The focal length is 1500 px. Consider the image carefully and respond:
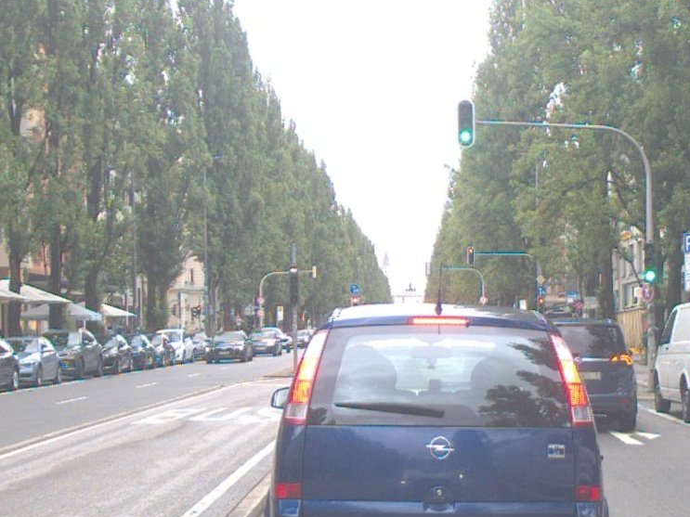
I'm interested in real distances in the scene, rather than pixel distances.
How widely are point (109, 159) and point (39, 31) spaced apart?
26.4 ft

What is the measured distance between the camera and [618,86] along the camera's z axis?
53.3m

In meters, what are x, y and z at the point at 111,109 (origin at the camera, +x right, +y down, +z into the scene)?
(-11.93, -7.25, 78.54)

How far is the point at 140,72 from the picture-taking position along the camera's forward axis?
256 feet

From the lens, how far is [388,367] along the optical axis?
7.45m

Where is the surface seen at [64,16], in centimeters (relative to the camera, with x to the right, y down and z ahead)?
(-1297, -1068, 7123)

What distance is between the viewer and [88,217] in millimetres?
70971

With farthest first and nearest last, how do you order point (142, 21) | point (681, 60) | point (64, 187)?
point (142, 21) > point (64, 187) > point (681, 60)

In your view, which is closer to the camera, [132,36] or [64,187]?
[64,187]

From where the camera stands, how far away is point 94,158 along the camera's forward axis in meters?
70.9

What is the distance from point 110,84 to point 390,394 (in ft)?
213

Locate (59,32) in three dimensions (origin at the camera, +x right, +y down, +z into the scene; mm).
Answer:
(-13310, -10055, 71851)

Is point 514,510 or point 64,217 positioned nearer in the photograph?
point 514,510

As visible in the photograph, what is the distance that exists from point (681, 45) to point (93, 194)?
38.7 m

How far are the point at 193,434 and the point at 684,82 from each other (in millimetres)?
37704

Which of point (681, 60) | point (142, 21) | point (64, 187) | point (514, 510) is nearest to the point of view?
point (514, 510)

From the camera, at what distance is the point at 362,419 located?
696 centimetres

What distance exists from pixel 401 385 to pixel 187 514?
12.7ft

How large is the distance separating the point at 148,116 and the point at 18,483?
65.5 meters

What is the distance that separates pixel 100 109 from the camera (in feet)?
233

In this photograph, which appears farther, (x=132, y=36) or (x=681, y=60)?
(x=132, y=36)

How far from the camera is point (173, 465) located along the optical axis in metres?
15.6

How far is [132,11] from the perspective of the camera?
7777cm
